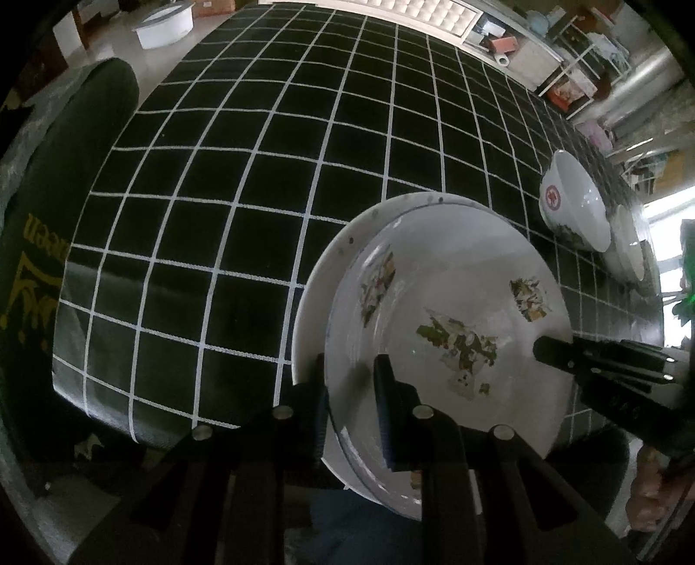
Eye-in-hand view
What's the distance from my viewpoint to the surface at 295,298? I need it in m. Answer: 0.166
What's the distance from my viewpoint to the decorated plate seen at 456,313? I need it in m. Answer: 0.150
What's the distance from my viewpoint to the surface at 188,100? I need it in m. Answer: 0.173
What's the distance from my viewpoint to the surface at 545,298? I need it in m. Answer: 0.145
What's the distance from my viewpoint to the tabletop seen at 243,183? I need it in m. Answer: 0.173
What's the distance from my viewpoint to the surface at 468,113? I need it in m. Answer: 0.243
